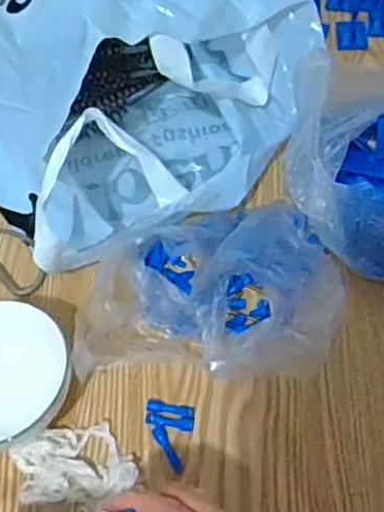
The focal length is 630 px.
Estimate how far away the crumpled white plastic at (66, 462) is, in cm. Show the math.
Edge pixels: (18, 488), (139, 472)
Real span: about 9.1 cm
Span in the image = sqrt((139 - 18)^2 + (488 - 472)^2) = 122 px
Distance = focal length * real span / span in the image = 630 * 9.1 / 122 = 47.0 cm
